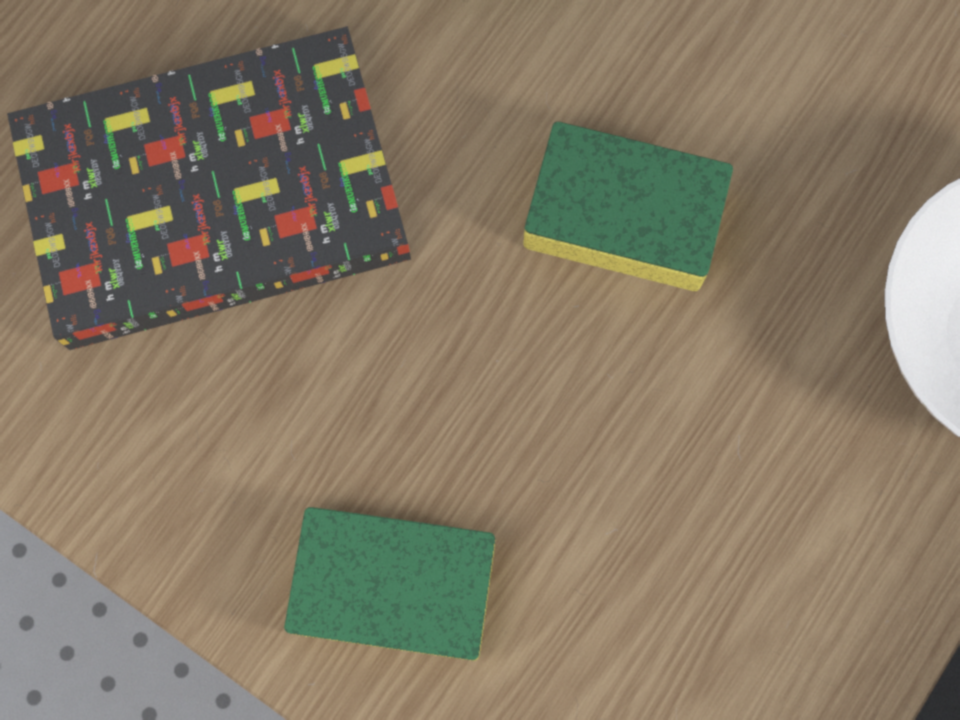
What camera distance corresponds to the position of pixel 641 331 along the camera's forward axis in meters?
0.797

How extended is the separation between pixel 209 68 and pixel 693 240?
312mm

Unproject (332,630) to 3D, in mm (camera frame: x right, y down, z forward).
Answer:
(-82, 150, 731)

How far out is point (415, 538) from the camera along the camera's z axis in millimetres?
742

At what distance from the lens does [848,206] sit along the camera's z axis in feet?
2.671

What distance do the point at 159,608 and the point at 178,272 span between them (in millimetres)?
196

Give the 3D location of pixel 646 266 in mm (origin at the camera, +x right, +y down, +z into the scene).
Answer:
(98, -55, 780)

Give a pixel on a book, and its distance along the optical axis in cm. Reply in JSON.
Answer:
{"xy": [205, 188], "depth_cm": 78.8}

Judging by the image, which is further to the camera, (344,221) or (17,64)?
(17,64)

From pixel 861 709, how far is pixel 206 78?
53.4 cm

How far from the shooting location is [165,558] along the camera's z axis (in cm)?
76.8

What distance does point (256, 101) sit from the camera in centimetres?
80.1

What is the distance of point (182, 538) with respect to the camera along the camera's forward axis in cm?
77.0

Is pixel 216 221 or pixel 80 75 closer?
pixel 216 221

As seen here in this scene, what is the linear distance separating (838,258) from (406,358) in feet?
0.888

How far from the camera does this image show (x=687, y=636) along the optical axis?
75.4 centimetres

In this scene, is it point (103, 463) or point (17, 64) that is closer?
point (103, 463)

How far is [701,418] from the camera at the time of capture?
78.4 centimetres
